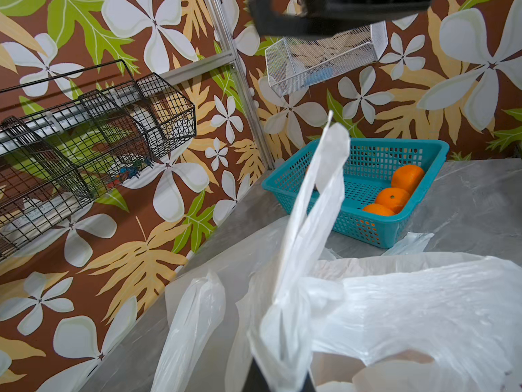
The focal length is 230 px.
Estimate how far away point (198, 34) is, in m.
0.654
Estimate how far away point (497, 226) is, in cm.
40.4
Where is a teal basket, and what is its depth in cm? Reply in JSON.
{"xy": [378, 156], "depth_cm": 57.9}
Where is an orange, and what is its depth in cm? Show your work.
Position in the image: (409, 174)
Endpoints: (403, 188), (412, 164)
Size in pixels = √((412 - 403)² + (188 - 164)²) = 26 px
Physical size ≈ 5.6 cm
Depth = focal length × physical size / size in pixels = 230 × 5.6 / 26 = 49.5 cm
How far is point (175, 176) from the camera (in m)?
0.608
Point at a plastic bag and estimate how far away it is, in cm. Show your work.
Position in the image: (202, 305)
Endpoints: (168, 334), (202, 349)
Size in pixels = √((202 - 168)² + (349 - 334)²) = 37 px
Physical size ≈ 4.2 cm
Depth = focal length × physical size / size in pixels = 230 × 4.2 / 37 = 26.1 cm
